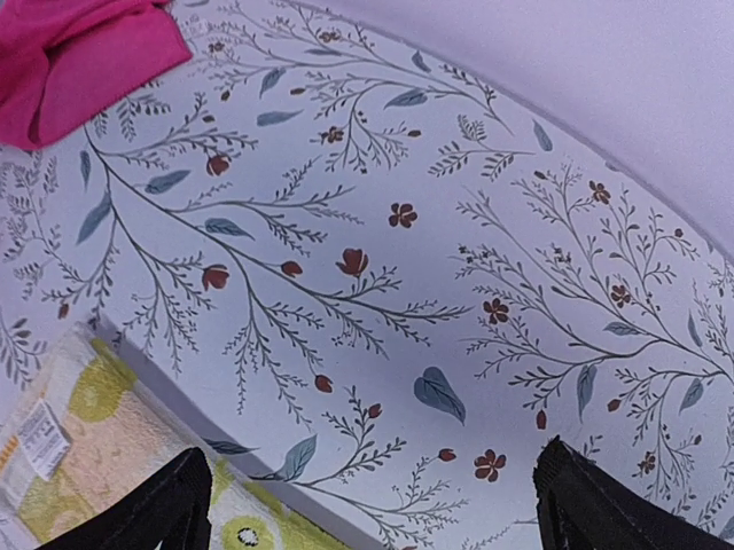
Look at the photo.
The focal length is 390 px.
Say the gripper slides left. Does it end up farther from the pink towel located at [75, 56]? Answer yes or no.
no
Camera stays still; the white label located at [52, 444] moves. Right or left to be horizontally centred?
right
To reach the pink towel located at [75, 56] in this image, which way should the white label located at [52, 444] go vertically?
up
